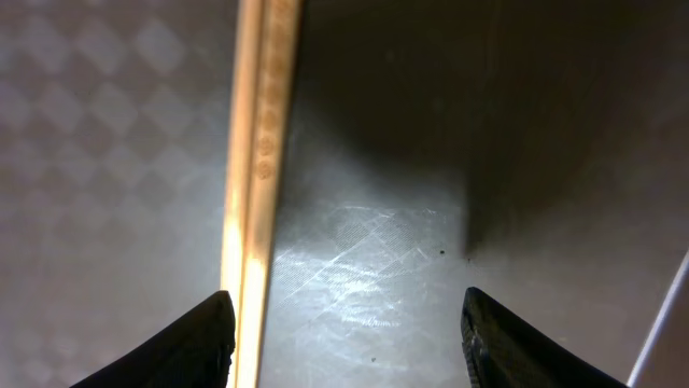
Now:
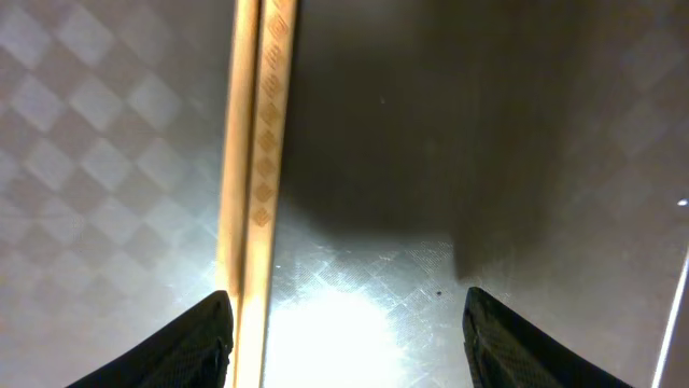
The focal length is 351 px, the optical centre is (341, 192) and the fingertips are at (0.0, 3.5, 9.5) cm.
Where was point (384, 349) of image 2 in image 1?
[377, 304]
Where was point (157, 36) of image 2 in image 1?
out of view
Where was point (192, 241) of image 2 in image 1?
[198, 188]
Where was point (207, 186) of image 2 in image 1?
[213, 134]
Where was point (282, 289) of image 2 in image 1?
[283, 239]
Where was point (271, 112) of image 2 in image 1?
[278, 65]
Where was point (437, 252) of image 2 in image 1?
[437, 213]
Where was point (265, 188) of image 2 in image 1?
[267, 141]
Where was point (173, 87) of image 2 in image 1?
[178, 36]
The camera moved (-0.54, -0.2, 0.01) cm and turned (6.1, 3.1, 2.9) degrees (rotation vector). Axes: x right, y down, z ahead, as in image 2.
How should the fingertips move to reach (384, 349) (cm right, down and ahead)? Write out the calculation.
Same point in image 1: (377, 304)
Lens distortion: small
Corrected for the turn = (377, 304) rotated by (-6.1, -3.1, -2.9) degrees = (366, 345)
Parallax in x = 366 - 384 = -18 px
Pixels from centre = 366 - 341 = 25 px
Depth = (focal length * move right - pixels from centre * move ahead) / parallax = (351 * (-0.54) - 25 * 0.01) / (-18) = (-189.54 - 0.25) / (-18) = -189.79 / (-18) = 10.5 cm
Right of the camera = (x - centre x) * depth / focal length = (384 - 341) * 10.5 / 351 = 1.3 cm
Down from the camera = (y - centre y) * depth / focal length = (349 - 192) * 10.5 / 351 = 4.7 cm
From the fingertips = (right, down, depth) - fingertips = (1.3, 4.7, 10.5) - (0.0, 3.5, 9.5) = (1.3, 1.2, 1.0) cm
If I closed now, would that point be between the fingertips? maybe
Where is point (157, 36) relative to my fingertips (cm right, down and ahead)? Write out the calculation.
Same point in image 1: out of view, so can't triangulate
Depth by eye: about 9.5 cm
Right of the camera = (x - centre x) * depth / focal length = (157 - 341) * 9.5 / 351 = -5.0 cm
Down from the camera = (y - centre y) * depth / focal length = (36 - 192) * 9.5 / 351 = -4.2 cm
From the fingertips = (right, down, depth) - fingertips = (-5.0, -4.2, 9.5) - (0.0, 3.5, 9.5) = (-5.0, -7.7, 0.0) cm
If I closed now, would that point be between the fingertips? no
